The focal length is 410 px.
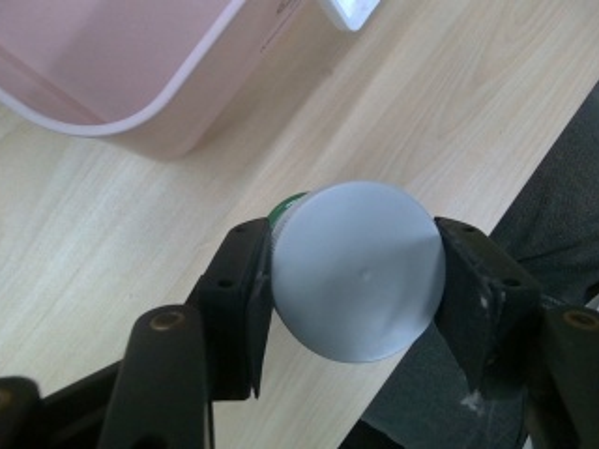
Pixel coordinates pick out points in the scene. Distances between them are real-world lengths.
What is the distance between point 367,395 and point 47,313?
0.20 meters

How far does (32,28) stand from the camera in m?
0.21

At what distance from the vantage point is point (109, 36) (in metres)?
0.22

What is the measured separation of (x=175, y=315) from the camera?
0.07 meters

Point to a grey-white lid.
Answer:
[356, 272]

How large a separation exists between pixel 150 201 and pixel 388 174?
14.4cm

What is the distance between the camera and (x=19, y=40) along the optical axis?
0.694 ft

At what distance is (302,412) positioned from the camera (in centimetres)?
25.9

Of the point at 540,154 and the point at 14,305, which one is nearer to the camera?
the point at 14,305

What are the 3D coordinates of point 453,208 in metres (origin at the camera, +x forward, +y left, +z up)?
(0.267, -0.103, 0.011)

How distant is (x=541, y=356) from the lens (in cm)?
6.7

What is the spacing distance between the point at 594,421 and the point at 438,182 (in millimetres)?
228

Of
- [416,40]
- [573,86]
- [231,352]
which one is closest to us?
[231,352]

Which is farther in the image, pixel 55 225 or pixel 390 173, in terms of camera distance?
pixel 390 173

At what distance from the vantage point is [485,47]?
0.862ft

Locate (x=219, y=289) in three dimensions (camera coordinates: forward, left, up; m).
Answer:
(0.071, 0.014, -0.011)

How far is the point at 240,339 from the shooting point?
73 mm

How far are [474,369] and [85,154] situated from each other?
8.67 inches

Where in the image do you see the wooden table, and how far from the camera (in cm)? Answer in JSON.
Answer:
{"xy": [57, 246], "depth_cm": 22.4}
